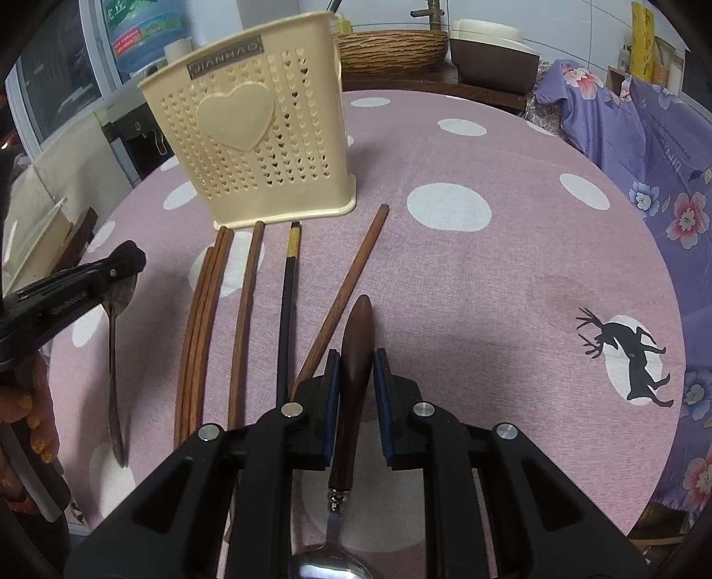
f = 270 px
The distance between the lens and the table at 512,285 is 157 millimeters.
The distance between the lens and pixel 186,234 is 234 millimeters.
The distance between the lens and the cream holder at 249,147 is 162 millimeters.
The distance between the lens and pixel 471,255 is 174 millimeters.
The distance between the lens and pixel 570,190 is 214 millimeters.
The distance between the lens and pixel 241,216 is 216 millimeters.
